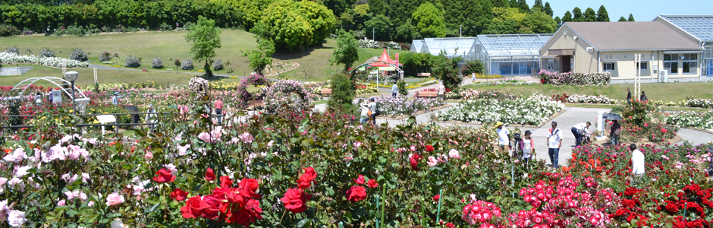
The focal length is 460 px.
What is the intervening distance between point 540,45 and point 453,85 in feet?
73.2

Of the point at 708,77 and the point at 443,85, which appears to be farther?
the point at 708,77

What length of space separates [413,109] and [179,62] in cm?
3183

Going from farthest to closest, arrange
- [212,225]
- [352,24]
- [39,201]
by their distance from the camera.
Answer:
[352,24] > [39,201] > [212,225]

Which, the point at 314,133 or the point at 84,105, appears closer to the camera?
the point at 314,133

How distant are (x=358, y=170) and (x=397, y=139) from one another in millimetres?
855

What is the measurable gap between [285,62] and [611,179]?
154 feet

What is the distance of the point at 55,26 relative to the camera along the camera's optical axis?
62844 millimetres

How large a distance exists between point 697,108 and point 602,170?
16.4 m

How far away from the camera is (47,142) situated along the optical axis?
278 cm

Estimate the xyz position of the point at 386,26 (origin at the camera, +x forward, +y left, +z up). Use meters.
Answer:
(73.69, -4.76, 13.80)

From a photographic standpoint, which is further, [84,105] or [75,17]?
[75,17]

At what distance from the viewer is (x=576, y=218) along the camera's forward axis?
150 inches

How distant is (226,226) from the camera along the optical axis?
7.54 ft

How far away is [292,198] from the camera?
226 centimetres

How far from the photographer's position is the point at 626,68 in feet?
105

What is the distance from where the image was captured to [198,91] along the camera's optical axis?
375 centimetres

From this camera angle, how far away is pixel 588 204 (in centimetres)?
410

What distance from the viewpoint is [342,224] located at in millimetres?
2719

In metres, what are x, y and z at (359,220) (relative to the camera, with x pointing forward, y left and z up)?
(3.14, -0.02, -0.72)

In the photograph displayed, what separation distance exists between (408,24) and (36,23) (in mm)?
52214

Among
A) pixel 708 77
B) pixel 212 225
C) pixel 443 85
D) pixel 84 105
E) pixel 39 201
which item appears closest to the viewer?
pixel 212 225

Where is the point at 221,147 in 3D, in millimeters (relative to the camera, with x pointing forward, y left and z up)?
(3080, 894, -224)
